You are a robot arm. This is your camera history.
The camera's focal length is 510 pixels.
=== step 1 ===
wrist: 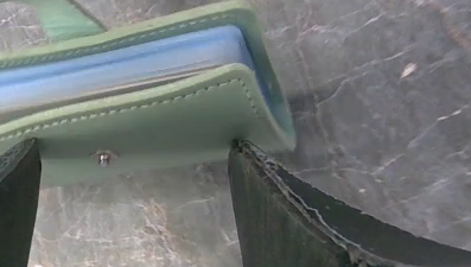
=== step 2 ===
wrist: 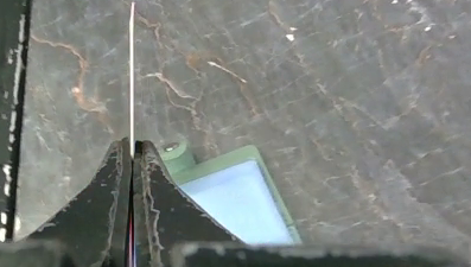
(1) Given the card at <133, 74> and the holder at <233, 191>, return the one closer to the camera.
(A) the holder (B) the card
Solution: A
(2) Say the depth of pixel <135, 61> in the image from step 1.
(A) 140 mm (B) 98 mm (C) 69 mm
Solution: A
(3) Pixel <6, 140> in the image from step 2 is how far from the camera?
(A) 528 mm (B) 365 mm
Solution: B
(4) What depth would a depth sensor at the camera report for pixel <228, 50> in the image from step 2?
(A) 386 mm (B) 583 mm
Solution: A
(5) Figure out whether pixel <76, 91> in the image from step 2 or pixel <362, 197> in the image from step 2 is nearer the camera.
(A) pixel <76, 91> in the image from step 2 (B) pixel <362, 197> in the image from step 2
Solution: B
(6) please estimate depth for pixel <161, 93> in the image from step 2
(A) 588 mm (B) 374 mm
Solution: B
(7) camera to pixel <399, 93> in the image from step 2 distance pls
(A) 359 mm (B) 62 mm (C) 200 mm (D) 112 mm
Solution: A
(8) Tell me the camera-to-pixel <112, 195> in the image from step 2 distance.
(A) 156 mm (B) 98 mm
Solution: B
